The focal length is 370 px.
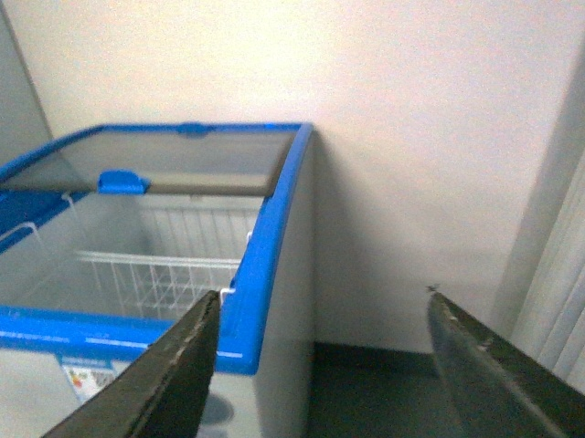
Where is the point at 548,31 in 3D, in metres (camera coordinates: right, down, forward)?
(0.374, -0.281, 0.527)

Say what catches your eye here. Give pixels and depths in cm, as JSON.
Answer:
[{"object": "pale curtain", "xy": [558, 275], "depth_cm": 59.6}]

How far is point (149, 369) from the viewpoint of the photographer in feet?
0.229

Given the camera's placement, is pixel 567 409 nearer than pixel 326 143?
Yes

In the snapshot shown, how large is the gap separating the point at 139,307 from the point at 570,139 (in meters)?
0.849

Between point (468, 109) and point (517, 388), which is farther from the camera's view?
point (468, 109)

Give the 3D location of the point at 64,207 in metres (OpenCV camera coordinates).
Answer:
(-0.390, -0.027, 0.617)

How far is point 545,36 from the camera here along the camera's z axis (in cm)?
53.0

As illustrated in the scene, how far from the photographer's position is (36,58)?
718mm

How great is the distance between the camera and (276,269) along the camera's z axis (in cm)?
38.4

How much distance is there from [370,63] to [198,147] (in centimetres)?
31.9

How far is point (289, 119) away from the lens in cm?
68.4

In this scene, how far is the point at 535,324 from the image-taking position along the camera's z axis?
0.659 m

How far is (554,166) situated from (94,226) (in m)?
0.833

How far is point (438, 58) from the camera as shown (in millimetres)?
571

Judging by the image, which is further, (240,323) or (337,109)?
(337,109)

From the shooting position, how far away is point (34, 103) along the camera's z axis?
29.33 inches

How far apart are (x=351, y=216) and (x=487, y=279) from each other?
33.0cm
